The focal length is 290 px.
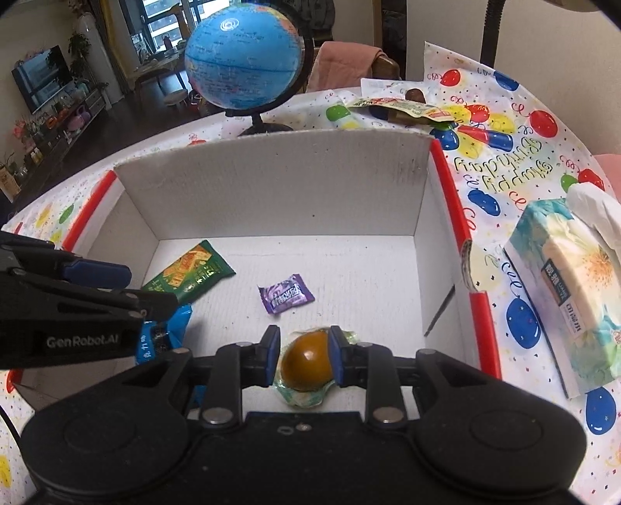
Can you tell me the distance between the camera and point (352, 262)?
0.829ft

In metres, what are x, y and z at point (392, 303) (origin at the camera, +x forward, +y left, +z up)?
(0.227, -0.071, -0.031)

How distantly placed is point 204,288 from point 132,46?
5.078m

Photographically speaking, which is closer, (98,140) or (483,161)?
(483,161)

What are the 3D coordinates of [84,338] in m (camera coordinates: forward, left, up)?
(0.076, 0.076, -0.025)

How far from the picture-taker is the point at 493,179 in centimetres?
28.4

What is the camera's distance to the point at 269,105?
31.9 centimetres

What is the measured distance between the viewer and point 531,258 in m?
0.190

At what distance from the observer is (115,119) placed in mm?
2740

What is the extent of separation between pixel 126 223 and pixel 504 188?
41.3cm

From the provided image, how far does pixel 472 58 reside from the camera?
1.687 feet

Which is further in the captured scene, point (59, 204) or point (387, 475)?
point (59, 204)

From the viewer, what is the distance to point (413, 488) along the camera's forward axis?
1.42 inches

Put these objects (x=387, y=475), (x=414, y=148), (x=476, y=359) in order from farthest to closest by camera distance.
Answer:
(x=414, y=148)
(x=476, y=359)
(x=387, y=475)

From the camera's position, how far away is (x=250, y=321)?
0.234 metres

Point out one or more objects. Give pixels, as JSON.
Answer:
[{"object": "clear wrapper", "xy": [306, 365]}, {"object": "tissue pack", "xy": [562, 291]}]

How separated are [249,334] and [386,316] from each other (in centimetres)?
11.1

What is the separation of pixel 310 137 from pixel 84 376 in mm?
264
